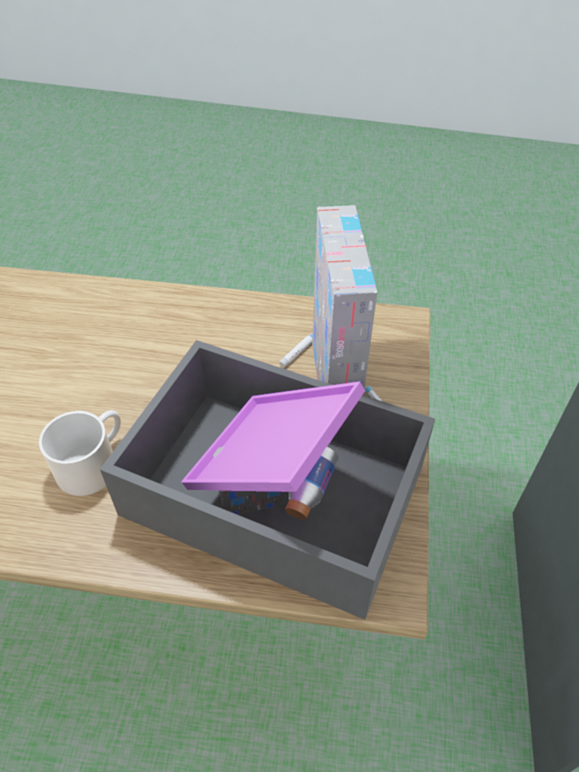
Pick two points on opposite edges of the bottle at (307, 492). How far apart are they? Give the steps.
True size ≈ 10.2 cm
Opposite edges: (290, 513), (337, 456)
Size in pixels = √((337 - 290)² + (513 - 456)²) = 74 px
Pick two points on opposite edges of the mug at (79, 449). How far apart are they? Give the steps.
True size ≈ 12.2 cm
Opposite edges: (79, 412), (79, 494)
Size in pixels = 494 - 412 = 82 px
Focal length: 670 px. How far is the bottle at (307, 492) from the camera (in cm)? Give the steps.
Distance = focal length × true size / size in pixels = 670 × 10.2 / 74 = 92.4 cm
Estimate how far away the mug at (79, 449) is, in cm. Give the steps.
Distance = focal length × true size / size in pixels = 670 × 12.2 / 82 = 99.7 cm
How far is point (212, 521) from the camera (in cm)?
84.3
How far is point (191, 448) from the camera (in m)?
1.04
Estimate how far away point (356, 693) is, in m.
1.47
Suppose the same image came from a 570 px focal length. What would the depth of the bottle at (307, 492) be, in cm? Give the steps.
Distance = focal length × true size / size in pixels = 570 × 10.2 / 74 = 78.6 cm
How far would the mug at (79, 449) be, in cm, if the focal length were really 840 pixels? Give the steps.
Distance = focal length × true size / size in pixels = 840 × 12.2 / 82 = 125.0 cm
